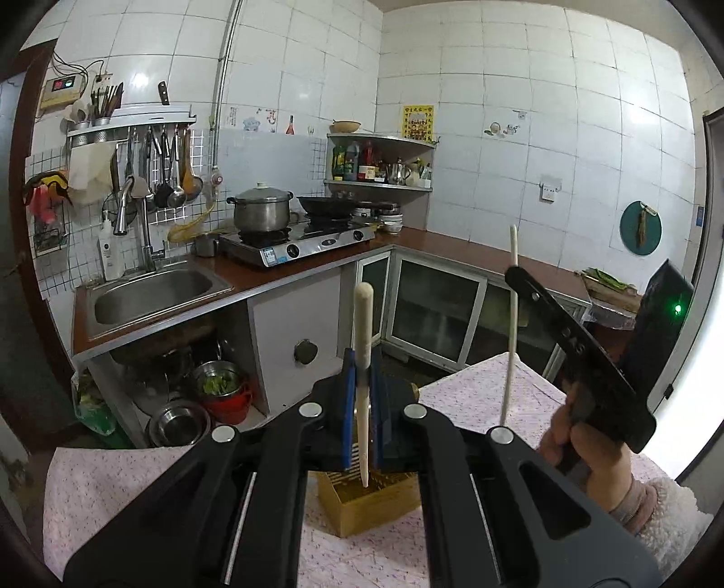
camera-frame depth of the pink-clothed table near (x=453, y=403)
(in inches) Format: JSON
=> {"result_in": 18.7}
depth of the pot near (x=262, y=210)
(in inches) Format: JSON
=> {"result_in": 40.4}
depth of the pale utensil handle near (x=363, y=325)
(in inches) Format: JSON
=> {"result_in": 4.0}
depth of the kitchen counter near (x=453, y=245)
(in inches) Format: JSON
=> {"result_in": 64.8}
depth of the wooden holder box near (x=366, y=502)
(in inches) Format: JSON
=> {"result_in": 8.1}
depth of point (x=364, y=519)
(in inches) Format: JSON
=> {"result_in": 9.0}
